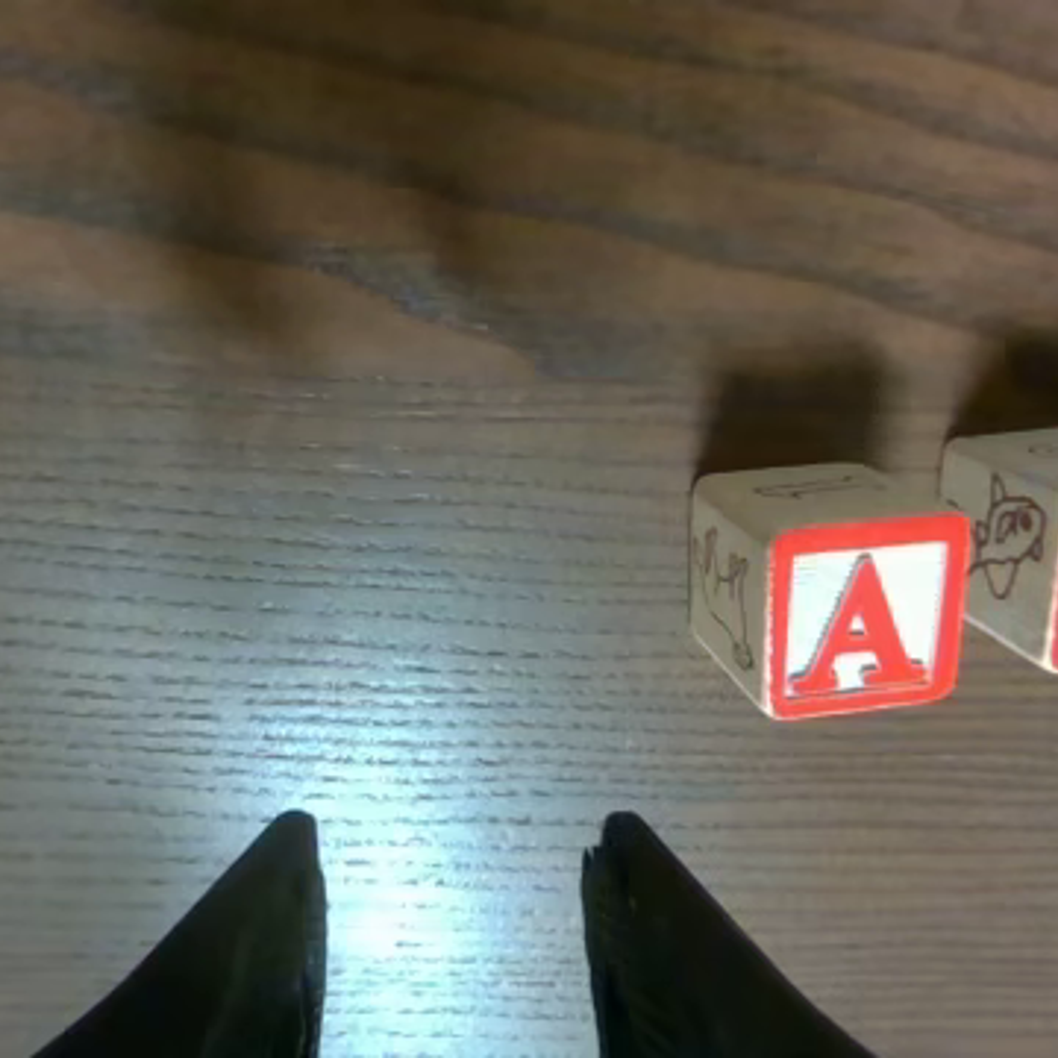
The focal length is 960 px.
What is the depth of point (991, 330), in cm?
15.5
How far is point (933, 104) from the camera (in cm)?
14.3
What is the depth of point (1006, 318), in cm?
15.5
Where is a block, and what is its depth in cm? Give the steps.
Pixel: (830, 553)
Edges: (692, 592), (965, 592)
Size in the image = 965 − 692 = 273 px
Real size ≈ 4.0 cm
Depth = focal length × real size ÷ size in the image = 960 × 4.0 ÷ 273 = 14.1 cm
